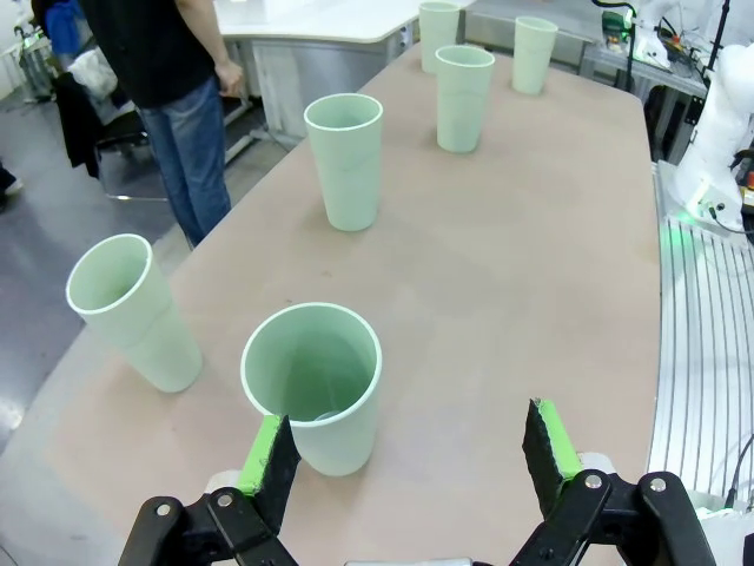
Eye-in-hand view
Find the true width of the neighbour cup seen at (357, 177). Report lengths in cm. A rough figure will do. Answer: 8 cm
